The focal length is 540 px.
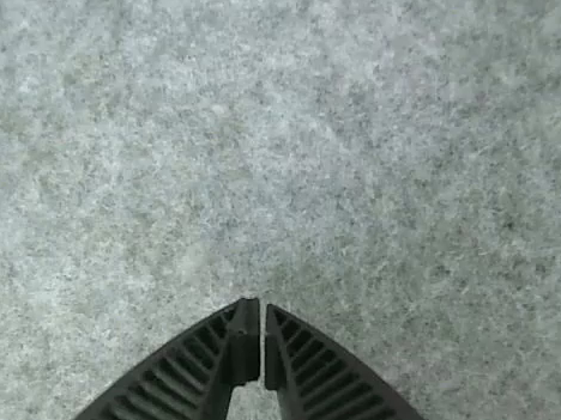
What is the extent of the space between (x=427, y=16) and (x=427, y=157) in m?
0.038

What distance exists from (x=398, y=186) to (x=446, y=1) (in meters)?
0.051

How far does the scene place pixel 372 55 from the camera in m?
0.144

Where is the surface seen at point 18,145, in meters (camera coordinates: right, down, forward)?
(-0.073, -0.018, 0.154)

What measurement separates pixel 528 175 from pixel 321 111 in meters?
0.055

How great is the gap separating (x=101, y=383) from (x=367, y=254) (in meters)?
0.077

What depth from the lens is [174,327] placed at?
0.463ft

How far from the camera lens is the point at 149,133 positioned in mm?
149

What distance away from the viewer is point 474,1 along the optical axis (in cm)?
14.3

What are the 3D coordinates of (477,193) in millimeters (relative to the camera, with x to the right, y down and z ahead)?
(50, -4, 136)

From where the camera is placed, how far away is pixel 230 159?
145 mm

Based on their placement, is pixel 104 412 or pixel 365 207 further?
pixel 365 207

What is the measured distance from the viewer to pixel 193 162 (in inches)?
5.77

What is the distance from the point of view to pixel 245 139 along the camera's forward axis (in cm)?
14.6

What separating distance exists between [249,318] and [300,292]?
0.022 meters

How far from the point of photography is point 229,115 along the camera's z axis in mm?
147

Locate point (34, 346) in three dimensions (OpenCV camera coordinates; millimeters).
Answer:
(-65, 36, 145)

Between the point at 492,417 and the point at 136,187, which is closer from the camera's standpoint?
the point at 492,417

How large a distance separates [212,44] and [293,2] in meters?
0.025

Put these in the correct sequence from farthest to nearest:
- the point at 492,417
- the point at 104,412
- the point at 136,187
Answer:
the point at 136,187 → the point at 492,417 → the point at 104,412

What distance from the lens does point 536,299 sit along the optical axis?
13.0 cm

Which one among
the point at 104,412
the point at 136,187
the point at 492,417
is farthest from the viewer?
the point at 136,187
